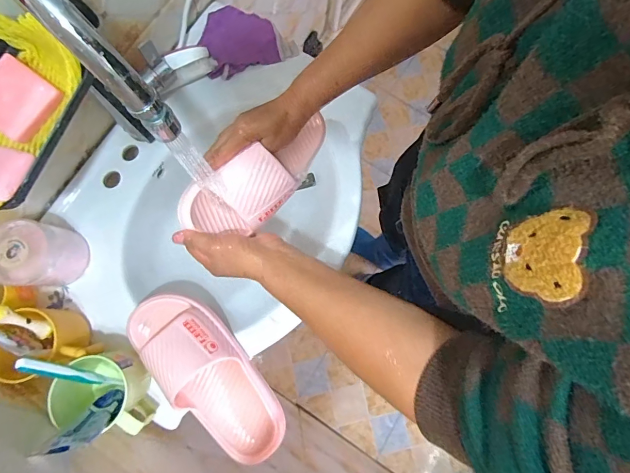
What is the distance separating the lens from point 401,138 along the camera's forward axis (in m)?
1.520

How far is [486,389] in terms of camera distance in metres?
0.249

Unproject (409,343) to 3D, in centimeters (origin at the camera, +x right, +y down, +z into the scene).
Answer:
(7.8, 8.8, 34.1)

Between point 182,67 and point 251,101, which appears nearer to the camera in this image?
point 182,67

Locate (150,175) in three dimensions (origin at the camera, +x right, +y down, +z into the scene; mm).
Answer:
(-261, -98, 596)

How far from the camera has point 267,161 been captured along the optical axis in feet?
1.504

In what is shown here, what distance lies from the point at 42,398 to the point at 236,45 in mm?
563

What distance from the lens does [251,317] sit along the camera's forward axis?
60.1 cm

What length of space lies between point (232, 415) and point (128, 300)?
222 millimetres

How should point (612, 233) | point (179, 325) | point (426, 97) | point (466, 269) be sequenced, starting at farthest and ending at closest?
point (426, 97), point (179, 325), point (466, 269), point (612, 233)

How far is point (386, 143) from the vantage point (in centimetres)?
151.9

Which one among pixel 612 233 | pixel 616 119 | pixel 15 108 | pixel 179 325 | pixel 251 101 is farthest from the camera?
pixel 251 101

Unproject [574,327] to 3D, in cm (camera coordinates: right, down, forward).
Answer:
(10.6, 3.6, 17.0)

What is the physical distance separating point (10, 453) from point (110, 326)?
0.682ft

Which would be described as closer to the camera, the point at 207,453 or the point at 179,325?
the point at 179,325

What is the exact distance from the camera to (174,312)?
21.40 inches

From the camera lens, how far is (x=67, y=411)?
47.0 cm

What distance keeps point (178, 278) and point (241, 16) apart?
1.518 ft

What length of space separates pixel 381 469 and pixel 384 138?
110.1 centimetres

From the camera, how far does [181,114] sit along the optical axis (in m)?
0.600

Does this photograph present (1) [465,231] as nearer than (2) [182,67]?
Yes

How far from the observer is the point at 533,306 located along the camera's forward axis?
0.191m

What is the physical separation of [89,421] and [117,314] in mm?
157
